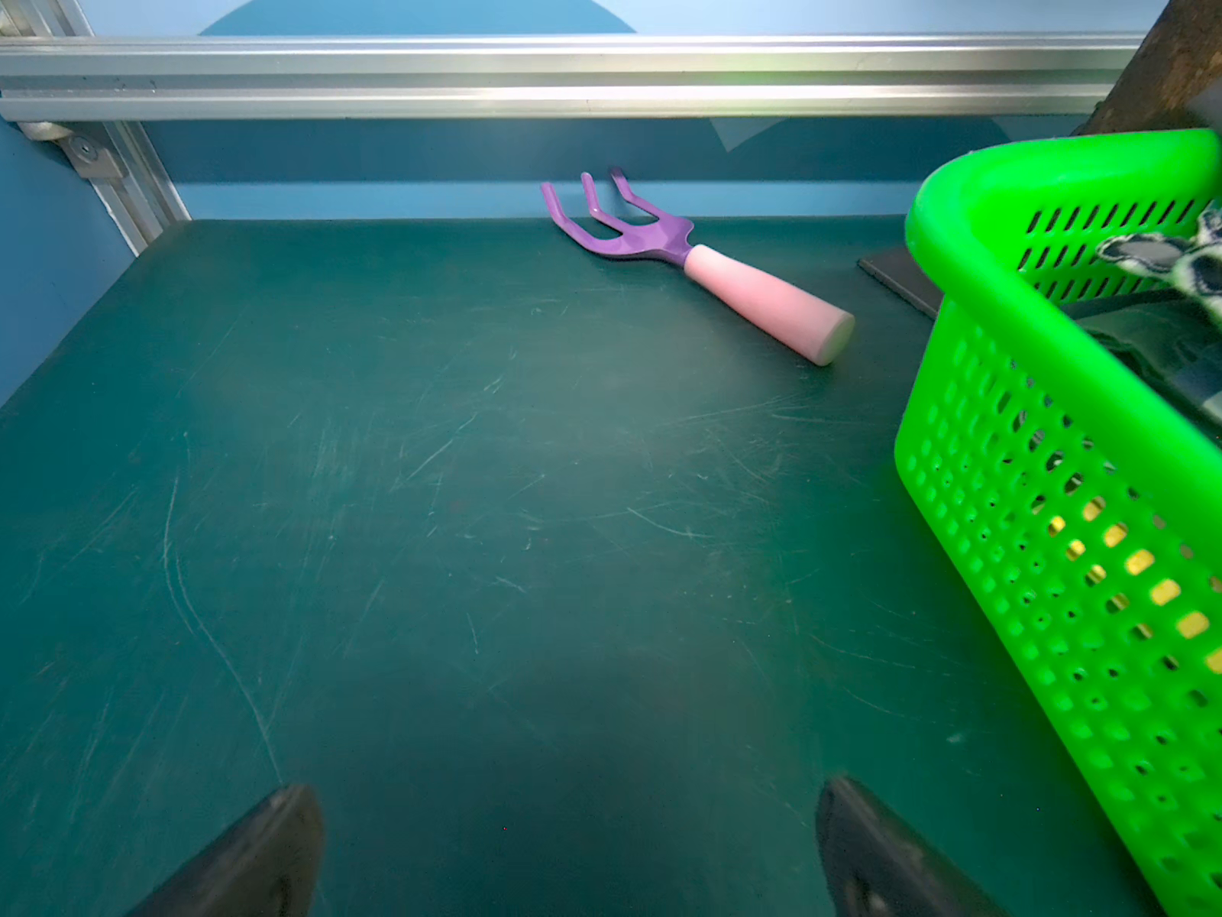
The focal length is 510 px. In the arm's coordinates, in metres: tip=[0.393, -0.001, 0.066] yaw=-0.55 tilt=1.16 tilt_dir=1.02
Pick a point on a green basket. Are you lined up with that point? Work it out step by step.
Green basket: at (1133, 562)
Spot straight below the gripper: (576, 816)
Offset right in the picture ≈ 0.142 m
Offset up in the picture ≈ 0.042 m
Picture right, in the arm's axes = (cos(yaw), sin(yaw)) = (cos(-0.55), sin(-0.55)) = (0.853, -0.523)
Picture up, in the arm's axes = (-sin(yaw), cos(yaw)) = (0.523, 0.853)
Move = offset right × picture right + offset up × picture up = 0.142 × (0.853, -0.523) + 0.042 × (0.523, 0.853) = (0.143, -0.038) m
Target = tip + move = (0.393, -0.001) + (0.143, -0.038) = (0.536, -0.039) m
Distance to move = √(0.143² + (-0.038)²) = 0.148 m
Lined up (within 0.02 m)? 0.148 ≥ 0.02, so no
